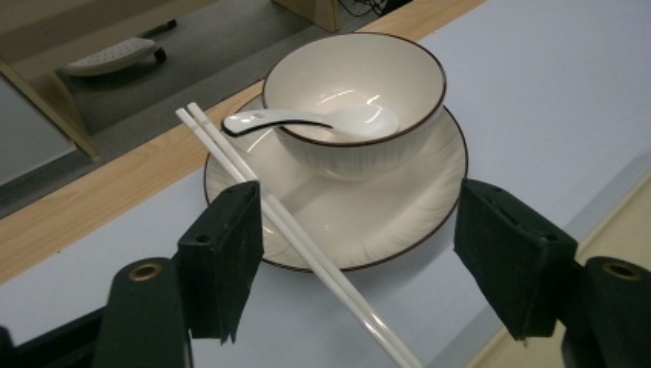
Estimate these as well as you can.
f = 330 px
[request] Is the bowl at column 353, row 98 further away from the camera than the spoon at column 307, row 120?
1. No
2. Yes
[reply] 2.
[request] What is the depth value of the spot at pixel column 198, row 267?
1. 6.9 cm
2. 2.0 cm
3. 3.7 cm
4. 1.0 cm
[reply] 1.
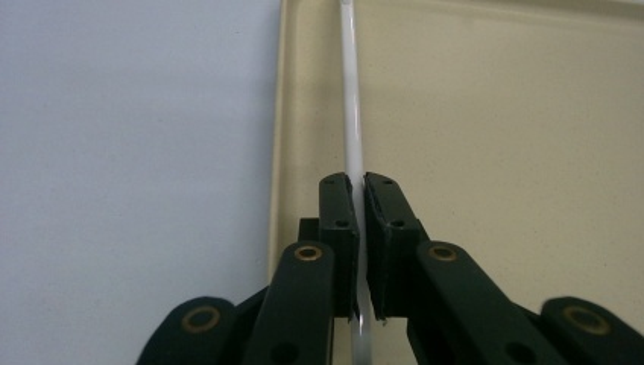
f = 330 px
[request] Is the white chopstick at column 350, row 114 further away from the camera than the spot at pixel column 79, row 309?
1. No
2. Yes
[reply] 2.
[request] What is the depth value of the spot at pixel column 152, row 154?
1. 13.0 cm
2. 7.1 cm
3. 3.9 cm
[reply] 1.
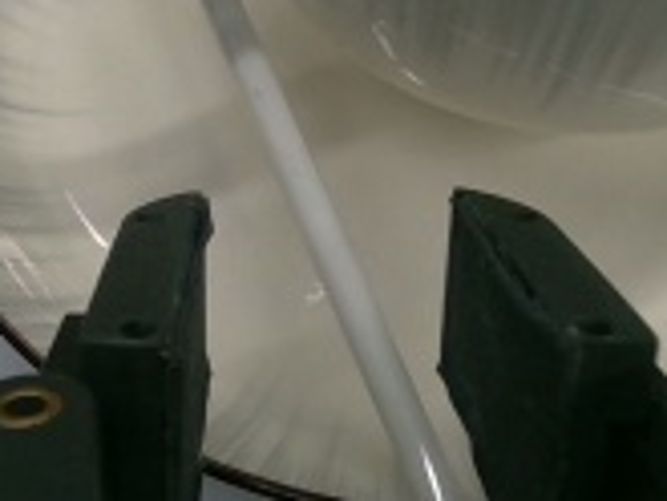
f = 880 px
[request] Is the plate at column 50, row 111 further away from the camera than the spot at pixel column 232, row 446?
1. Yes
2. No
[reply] 1.
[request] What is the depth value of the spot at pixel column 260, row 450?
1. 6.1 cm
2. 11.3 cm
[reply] 2.
